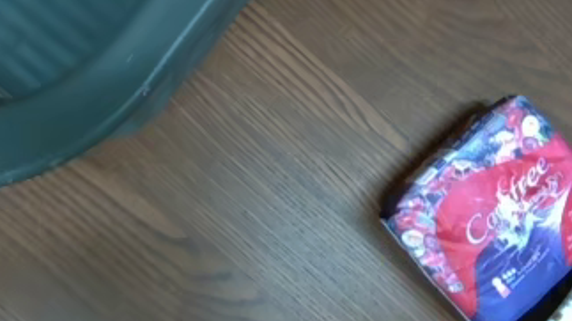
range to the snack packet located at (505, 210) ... 38.3 centimetres
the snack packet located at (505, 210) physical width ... 13.0 centimetres
